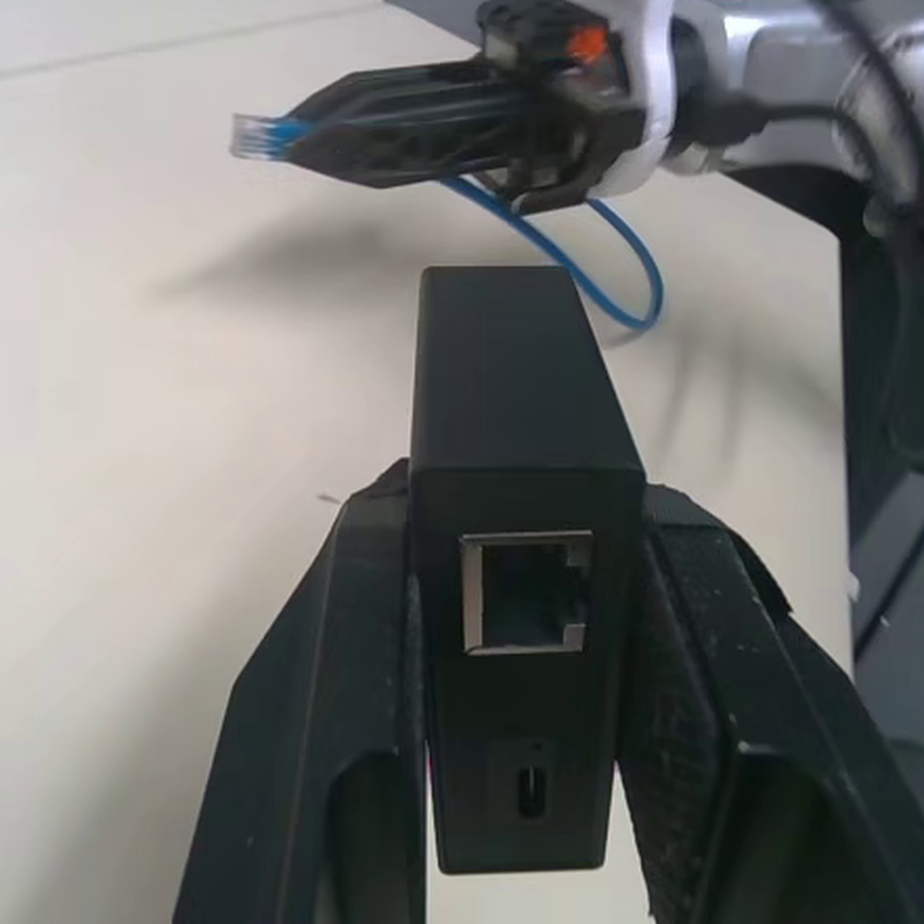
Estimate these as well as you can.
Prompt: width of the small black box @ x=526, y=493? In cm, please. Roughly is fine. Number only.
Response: 2

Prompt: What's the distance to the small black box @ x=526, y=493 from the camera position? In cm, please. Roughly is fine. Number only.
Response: 7

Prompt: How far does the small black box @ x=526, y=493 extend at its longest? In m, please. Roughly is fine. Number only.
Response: 0.07

